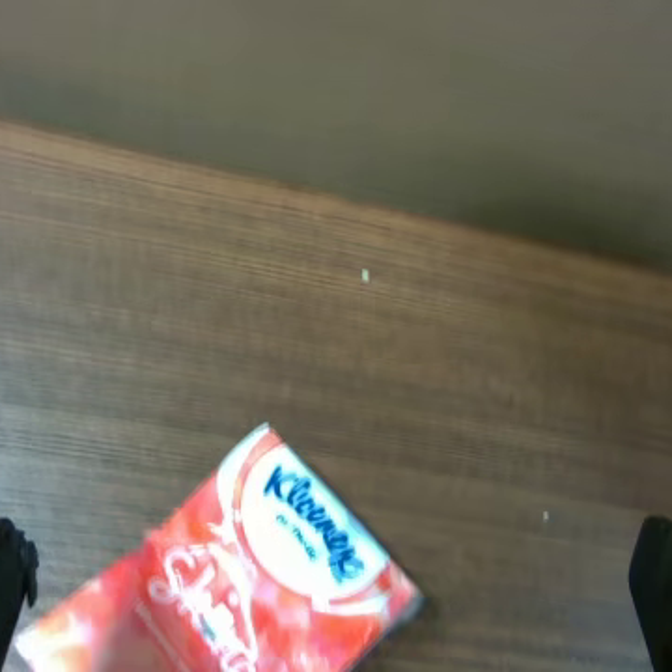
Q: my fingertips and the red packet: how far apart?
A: 0.042 m
